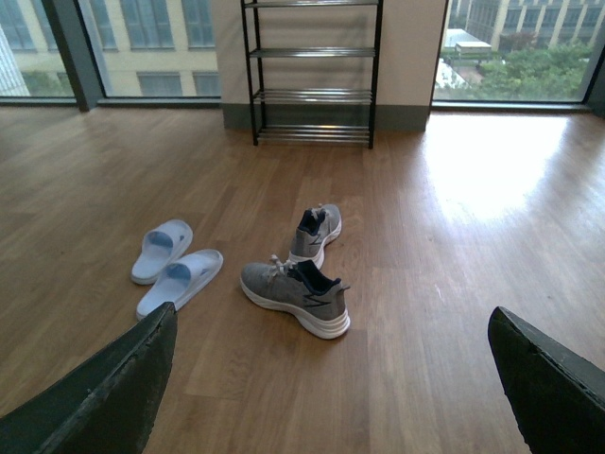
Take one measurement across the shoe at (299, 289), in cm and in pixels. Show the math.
True size ~ 11.3 cm
Opposite edges: (288, 312), (313, 264)
Size in the image = sqrt((313 - 288)**2 + (312 - 264)**2) = 54 px
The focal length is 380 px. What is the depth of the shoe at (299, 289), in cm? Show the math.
Distance = focal length * true size / size in the image = 380 * 11.3 / 54 = 79.5 cm
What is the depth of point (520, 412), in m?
0.086
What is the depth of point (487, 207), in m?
1.169
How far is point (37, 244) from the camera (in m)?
1.015
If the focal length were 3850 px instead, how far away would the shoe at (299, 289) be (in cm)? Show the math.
Distance = focal length * true size / size in the image = 3850 * 11.3 / 54 = 805.6 cm
